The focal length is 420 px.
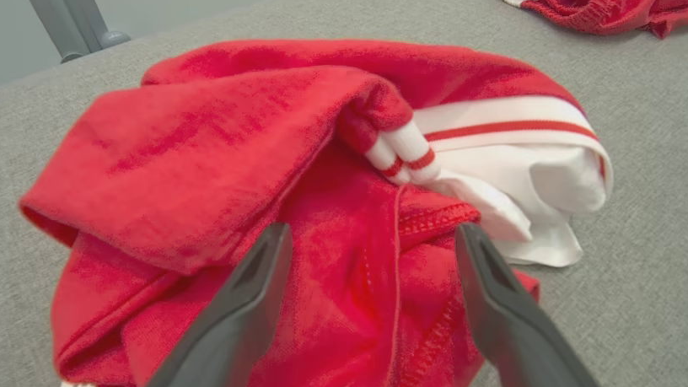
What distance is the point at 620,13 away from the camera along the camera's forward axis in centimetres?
28.2

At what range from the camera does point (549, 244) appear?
163 millimetres

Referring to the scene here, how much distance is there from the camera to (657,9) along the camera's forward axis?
0.297m

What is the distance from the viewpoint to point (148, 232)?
99 mm

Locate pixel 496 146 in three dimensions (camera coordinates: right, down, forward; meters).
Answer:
(0.051, -0.016, 0.138)

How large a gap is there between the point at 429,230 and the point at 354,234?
0.91 inches

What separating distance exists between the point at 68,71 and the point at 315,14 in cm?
16.3

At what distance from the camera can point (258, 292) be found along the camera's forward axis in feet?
0.274

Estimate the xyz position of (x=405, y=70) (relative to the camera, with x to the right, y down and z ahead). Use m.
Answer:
(0.020, -0.039, 0.134)

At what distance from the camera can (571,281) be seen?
16.7 cm

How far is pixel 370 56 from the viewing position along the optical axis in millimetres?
130

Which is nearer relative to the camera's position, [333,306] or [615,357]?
[333,306]

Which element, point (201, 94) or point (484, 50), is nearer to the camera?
point (201, 94)

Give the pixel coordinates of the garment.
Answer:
(225, 142)

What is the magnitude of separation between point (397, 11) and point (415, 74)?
0.668ft

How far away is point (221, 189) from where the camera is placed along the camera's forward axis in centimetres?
10.5

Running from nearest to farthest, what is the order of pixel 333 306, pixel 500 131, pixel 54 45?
pixel 333 306, pixel 500 131, pixel 54 45

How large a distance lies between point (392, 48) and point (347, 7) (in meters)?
0.203
